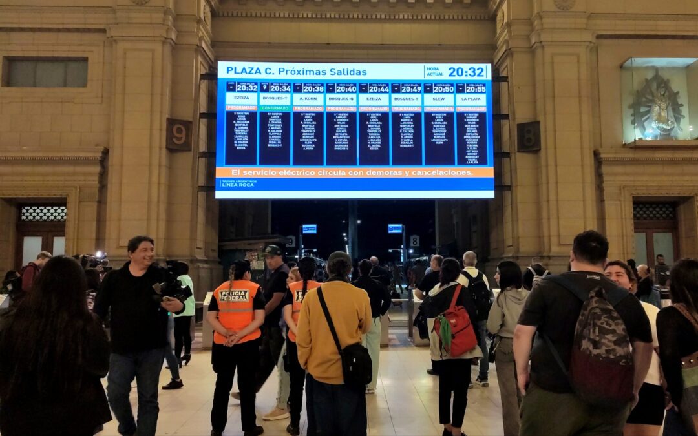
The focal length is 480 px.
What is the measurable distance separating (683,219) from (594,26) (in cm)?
517

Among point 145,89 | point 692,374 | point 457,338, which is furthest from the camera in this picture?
point 145,89

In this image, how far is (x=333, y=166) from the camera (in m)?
11.3

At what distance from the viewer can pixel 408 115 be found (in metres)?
11.5

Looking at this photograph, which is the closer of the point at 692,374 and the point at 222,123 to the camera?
the point at 692,374

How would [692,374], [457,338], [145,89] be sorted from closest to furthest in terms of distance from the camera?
[692,374]
[457,338]
[145,89]

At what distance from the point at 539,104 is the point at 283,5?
6.99 metres

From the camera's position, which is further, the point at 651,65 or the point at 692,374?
the point at 651,65

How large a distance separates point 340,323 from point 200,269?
8932 mm

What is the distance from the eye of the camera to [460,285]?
4289mm

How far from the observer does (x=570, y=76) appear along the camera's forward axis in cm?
1123

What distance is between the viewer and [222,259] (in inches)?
517

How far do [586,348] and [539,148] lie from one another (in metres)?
10.1

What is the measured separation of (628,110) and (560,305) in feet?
37.5

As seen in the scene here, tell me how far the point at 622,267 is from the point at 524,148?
335 inches

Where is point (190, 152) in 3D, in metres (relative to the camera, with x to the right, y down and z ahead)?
(-3.76, -1.55, 11.29)

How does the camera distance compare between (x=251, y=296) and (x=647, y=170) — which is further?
(x=647, y=170)

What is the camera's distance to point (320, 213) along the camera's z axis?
85.8 ft

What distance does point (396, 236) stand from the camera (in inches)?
1211

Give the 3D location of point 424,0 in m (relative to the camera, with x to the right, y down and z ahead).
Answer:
(2.02, -5.77, 12.66)

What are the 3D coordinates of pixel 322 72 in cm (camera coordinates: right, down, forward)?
(-63, -351, 1150)

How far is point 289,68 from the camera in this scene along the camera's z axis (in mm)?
11430

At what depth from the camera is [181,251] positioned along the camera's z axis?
11.1 m
